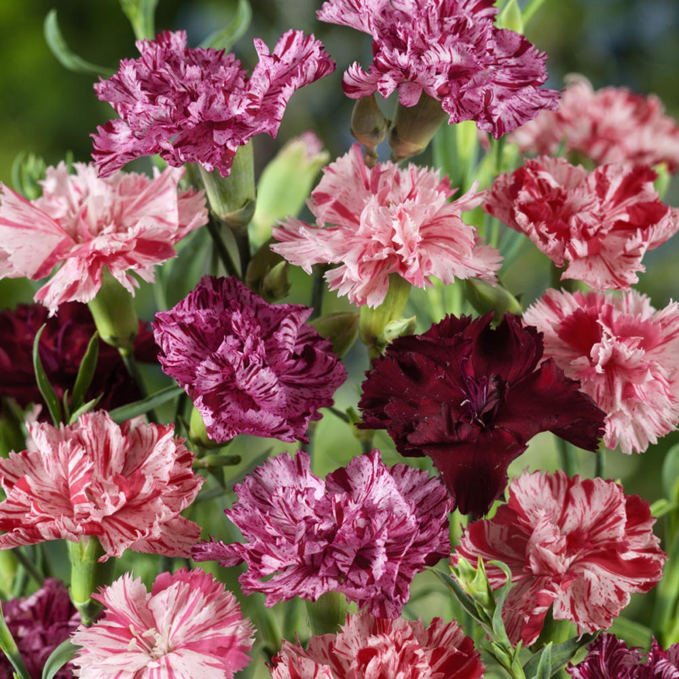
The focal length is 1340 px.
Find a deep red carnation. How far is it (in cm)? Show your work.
Location: (474, 401)
Edge pixels: (364, 389), (603, 415)
Apparent span = sqrt((603 - 364)**2 + (415 - 389)**2) = 240 px
Actual span ~ 5.0 cm
Distance from the camera = focal length * actual span / apparent span = 1340 * 5.0 / 240 = 27.9 cm
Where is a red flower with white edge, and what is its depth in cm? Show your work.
Location: (567, 552)
Edge pixels: (453, 558), (658, 548)
Apparent span = sqrt((658 - 453)**2 + (558 - 548)**2) = 205 px
Actual span ~ 4.4 cm
Distance from the camera = focal length * actual span / apparent span = 1340 * 4.4 / 205 = 28.8 cm
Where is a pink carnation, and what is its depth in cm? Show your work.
Location: (335, 531)
Edge pixels: (195, 548), (447, 527)
Apparent span = sqrt((447 - 195)**2 + (548 - 527)**2) = 253 px
Actual span ~ 5.1 cm
Distance from the camera = focal length * actual span / apparent span = 1340 * 5.1 / 253 = 27.0 cm
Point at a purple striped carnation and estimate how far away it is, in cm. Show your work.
Location: (248, 362)
Edge pixels: (162, 312), (325, 407)
Apparent span = sqrt((325 - 162)**2 + (407 - 312)**2) = 189 px
Actual span ~ 3.9 cm
Distance from the camera = focal length * actual span / apparent span = 1340 * 3.9 / 189 = 27.7 cm
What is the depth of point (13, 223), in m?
0.31
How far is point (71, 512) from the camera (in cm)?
28.9
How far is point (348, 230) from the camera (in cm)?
29.5
